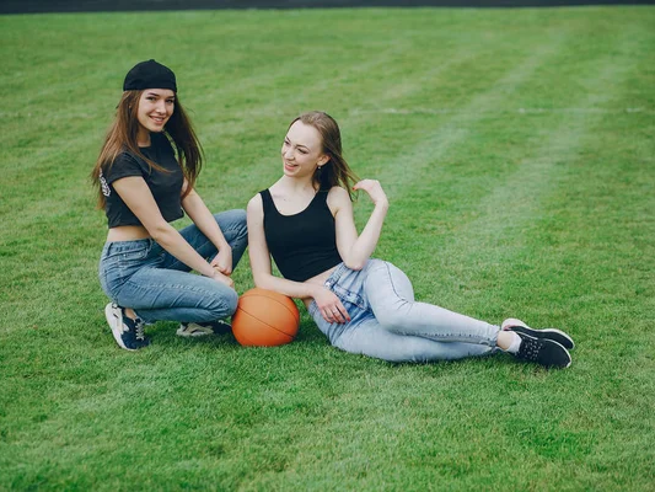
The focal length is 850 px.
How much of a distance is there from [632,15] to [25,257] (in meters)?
21.9

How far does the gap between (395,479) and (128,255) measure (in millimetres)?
2494

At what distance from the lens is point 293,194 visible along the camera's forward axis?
18.9ft

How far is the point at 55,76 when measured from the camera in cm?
1550

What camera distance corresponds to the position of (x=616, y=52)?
61.2 ft

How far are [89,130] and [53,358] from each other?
23.6 feet

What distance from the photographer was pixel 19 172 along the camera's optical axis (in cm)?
998

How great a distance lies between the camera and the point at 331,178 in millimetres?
5777

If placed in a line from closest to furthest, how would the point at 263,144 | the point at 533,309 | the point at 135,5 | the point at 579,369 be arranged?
1. the point at 579,369
2. the point at 533,309
3. the point at 263,144
4. the point at 135,5

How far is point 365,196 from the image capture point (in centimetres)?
939

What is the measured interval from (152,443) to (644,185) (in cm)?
703

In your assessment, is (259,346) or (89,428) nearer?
(89,428)

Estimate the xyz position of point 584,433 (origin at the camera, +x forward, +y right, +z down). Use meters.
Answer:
(4.43, 1.35, 0.98)

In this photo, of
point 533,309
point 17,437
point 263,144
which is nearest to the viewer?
point 17,437

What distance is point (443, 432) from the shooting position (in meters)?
4.46

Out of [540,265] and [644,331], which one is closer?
[644,331]

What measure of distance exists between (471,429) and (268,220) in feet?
6.63

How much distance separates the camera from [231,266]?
6.00m

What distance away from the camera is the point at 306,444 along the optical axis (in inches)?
171

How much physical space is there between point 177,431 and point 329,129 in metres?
2.23

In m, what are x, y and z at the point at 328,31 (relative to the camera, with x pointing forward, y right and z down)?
(22.33, 0.03, -5.66)

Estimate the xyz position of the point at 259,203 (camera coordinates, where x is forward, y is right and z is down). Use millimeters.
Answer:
(5725, -456, -286)

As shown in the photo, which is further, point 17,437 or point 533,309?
point 533,309
